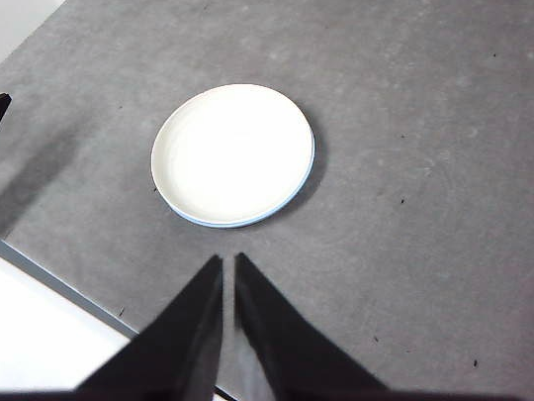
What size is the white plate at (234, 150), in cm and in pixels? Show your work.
True size ≈ 19.6 cm
Edge pixels: (162, 194), (304, 116)
Size in the image = √((304 − 162)² + (194 − 116)²) = 162 px
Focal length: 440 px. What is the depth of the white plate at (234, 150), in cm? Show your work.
Distance from the camera = focal length × true size ÷ size in the image = 440 × 19.6 ÷ 162 = 53.2 cm
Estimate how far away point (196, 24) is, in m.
0.747
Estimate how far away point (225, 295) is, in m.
0.470
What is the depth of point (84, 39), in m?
0.814
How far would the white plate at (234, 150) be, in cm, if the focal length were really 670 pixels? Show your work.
Distance from the camera = focal length × true size ÷ size in the image = 670 × 19.6 ÷ 162 = 81.1 cm
